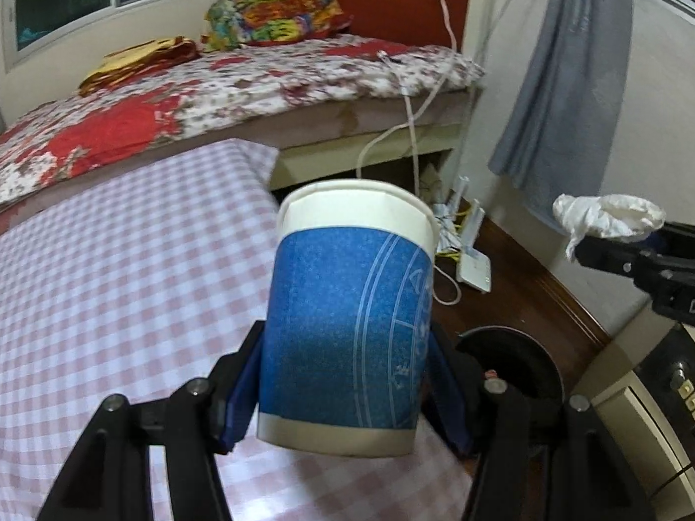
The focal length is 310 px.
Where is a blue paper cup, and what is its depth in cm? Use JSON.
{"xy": [349, 308], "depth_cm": 8.3}
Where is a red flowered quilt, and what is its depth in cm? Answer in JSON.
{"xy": [230, 83], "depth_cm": 51.4}
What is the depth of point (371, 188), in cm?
9.7
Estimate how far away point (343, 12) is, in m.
1.085
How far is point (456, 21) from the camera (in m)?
0.684
